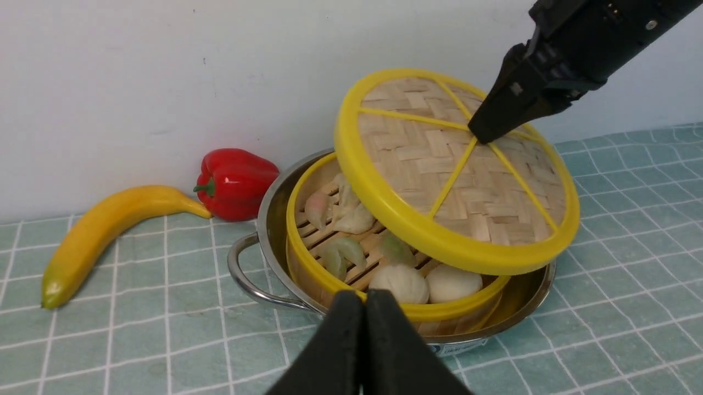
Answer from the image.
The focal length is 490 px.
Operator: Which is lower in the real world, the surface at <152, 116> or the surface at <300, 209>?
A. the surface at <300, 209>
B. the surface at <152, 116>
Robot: A
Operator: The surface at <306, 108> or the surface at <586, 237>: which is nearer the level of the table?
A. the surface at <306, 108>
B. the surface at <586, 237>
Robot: B
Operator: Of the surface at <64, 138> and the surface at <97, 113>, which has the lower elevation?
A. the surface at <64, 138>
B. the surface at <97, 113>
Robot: A
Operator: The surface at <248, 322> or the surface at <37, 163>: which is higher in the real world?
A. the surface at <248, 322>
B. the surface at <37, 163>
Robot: B
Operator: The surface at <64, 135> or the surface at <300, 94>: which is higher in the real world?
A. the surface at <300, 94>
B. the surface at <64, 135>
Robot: A
